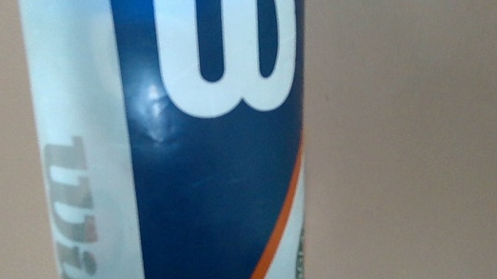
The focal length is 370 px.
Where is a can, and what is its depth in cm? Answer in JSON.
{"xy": [163, 12], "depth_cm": 8.0}
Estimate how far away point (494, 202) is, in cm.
25.4
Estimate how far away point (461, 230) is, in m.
0.254
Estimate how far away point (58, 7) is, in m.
0.084
